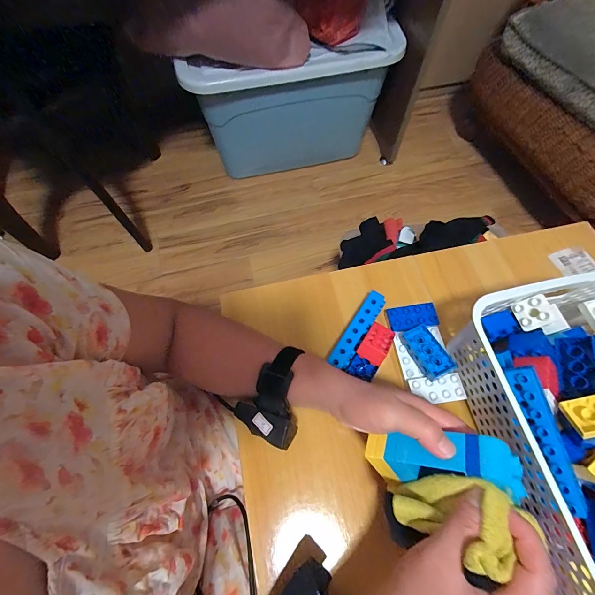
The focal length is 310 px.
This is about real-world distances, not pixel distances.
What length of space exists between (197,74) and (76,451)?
92.9cm

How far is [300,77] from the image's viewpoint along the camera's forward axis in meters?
0.817

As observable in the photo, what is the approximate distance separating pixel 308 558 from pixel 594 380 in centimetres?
32.7

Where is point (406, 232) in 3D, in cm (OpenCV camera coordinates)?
(24.9, -14.9, 71.1)

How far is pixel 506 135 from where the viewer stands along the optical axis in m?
1.040

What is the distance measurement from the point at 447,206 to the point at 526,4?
1.952 feet

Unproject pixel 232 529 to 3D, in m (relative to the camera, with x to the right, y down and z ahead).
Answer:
(-0.081, 0.288, 0.384)

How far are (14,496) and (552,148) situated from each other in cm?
130.2

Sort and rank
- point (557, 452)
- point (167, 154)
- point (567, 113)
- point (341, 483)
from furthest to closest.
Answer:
point (167, 154)
point (567, 113)
point (341, 483)
point (557, 452)

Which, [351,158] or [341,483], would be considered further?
[351,158]

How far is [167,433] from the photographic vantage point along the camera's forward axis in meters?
0.321

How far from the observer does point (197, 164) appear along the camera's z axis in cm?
122.9

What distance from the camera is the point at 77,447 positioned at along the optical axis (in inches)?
8.66

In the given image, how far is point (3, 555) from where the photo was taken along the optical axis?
178 millimetres

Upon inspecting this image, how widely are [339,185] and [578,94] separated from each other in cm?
69.6

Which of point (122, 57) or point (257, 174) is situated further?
point (257, 174)

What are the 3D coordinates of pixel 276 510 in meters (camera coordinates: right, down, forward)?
(-0.024, 0.235, 0.342)

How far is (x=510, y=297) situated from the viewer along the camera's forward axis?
1.058 ft

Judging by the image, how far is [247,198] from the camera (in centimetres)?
112.7

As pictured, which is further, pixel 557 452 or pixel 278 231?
pixel 278 231

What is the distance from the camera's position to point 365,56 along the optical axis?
858 mm

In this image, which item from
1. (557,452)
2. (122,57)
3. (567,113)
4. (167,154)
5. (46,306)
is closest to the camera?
(46,306)

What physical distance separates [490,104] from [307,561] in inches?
52.88
